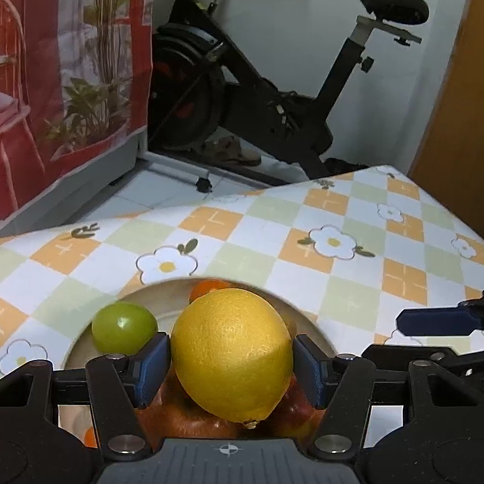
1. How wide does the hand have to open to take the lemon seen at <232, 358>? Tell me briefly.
5.5 cm
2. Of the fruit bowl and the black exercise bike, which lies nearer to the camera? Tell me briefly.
The fruit bowl is closer.
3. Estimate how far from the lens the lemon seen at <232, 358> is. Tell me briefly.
The camera is 13.0 cm from the lemon seen at <232, 358>.
